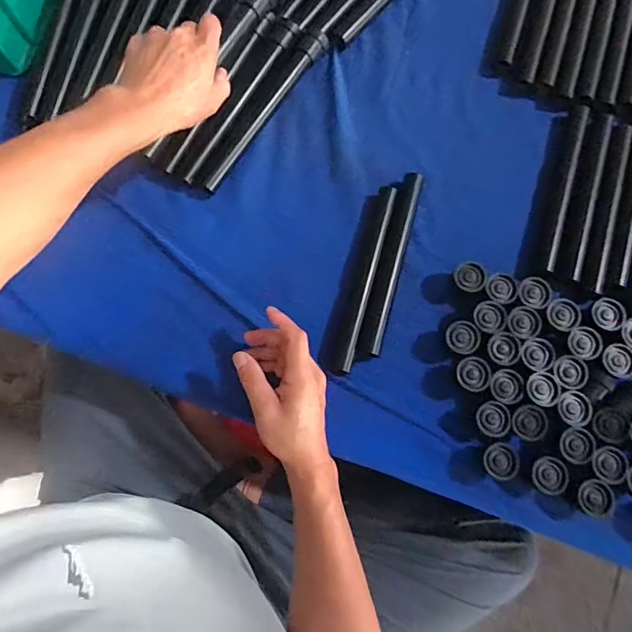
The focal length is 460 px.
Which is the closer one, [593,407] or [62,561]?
[62,561]

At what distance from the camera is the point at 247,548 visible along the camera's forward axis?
0.536 metres

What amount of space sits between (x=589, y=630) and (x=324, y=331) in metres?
1.023

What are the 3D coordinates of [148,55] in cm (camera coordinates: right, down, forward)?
(-15.8, -24.5, 43.0)

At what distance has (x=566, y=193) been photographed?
1.719ft

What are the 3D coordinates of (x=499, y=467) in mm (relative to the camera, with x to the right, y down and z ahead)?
(183, 151, 454)

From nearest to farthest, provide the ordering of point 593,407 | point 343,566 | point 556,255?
point 343,566 < point 593,407 < point 556,255

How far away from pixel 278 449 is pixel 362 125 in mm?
401

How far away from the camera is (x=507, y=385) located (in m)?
0.469

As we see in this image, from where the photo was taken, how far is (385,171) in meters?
0.557

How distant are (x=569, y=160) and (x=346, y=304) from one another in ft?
1.034

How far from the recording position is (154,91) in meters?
0.426

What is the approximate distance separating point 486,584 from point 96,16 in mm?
838

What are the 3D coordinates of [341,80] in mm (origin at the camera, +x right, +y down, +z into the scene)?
(32, -297, 575)

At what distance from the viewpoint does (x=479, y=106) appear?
56.7cm

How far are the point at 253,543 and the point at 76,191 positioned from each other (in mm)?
429

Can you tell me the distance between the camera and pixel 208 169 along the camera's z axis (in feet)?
1.770

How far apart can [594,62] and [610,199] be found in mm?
189

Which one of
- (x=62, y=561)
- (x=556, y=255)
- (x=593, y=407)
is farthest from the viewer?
(x=556, y=255)

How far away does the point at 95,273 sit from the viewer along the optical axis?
0.519 meters

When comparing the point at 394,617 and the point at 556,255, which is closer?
the point at 556,255

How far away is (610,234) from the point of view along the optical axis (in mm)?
516

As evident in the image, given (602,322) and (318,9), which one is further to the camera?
(318,9)
